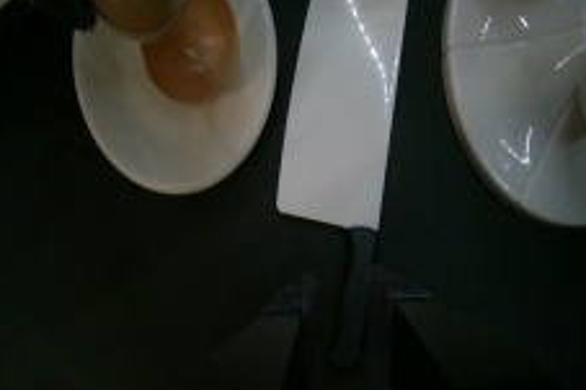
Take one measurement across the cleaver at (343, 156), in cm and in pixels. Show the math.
Physical size ≈ 5.2 cm
Edges: (284, 149), (384, 162)
Apparent size = √((384 - 284)² + (162 - 149)²) = 101 px
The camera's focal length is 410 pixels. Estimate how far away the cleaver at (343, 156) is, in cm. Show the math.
Distance = focal length · physical size / apparent size = 410 · 5.2 / 101 = 21.1 cm
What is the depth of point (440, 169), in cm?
21.2
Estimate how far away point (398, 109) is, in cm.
21.2
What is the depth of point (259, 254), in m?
0.212
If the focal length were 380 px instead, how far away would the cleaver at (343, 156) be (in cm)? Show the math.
Distance = focal length · physical size / apparent size = 380 · 5.2 / 101 = 19.6 cm
